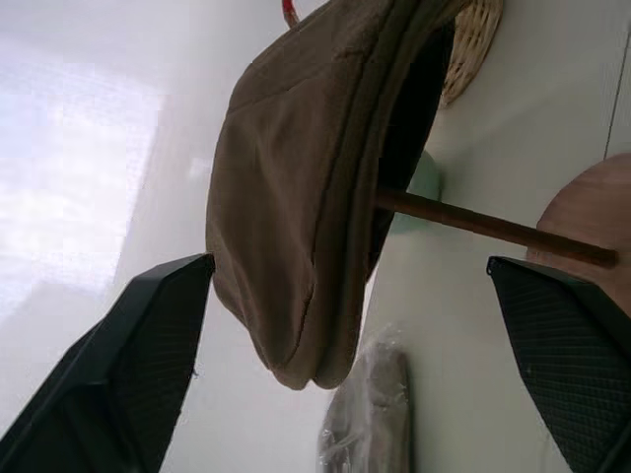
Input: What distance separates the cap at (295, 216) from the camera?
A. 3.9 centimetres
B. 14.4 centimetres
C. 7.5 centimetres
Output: B.
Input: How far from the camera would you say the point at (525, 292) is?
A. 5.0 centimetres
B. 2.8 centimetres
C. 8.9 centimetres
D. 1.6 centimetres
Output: C.
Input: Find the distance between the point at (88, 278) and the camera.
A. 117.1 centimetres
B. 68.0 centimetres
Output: B.
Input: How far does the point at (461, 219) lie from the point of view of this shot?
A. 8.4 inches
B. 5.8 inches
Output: A.
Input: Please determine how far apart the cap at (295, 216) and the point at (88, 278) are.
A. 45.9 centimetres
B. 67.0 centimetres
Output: B.
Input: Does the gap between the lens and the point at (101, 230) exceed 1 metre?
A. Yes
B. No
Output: B.
